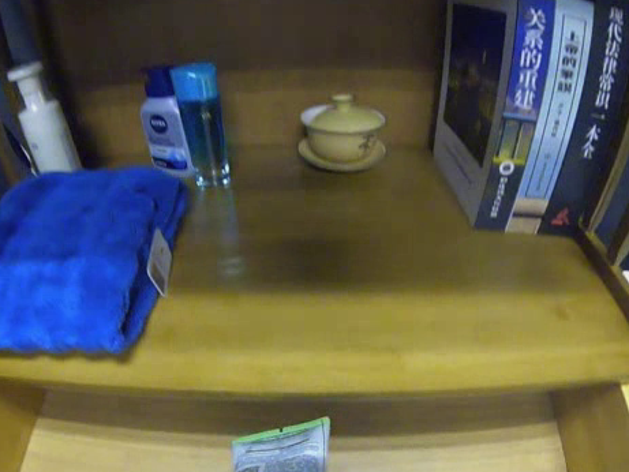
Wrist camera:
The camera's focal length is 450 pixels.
<question>What is the distance between the camera and the point at (595,216)? (in inches) Roughly is fine. Tell me briefly.</question>
<answer>Depth: 13 inches.</answer>
<question>Is the point at (217,427) nearer to the camera than the point at (186,161), or the other way round? Answer in a sentence.</question>
<answer>The point at (217,427) is the nearer one.</answer>
<question>how far away is the point at (358,194) from the point at (59,107)
(in inches) Roughly is fine. Answer in a sentence.</question>
<answer>They're about 12 inches apart.</answer>
<question>What's the depth to the point at (59,107)? (in inches) Roughly is fine. Tell me briefly.</question>
<answer>Approximately 15 inches.</answer>
<question>The point at (89,78) — depth? (in inches) Roughly is fine. Tell me briefly.</question>
<answer>Depth: 18 inches.</answer>
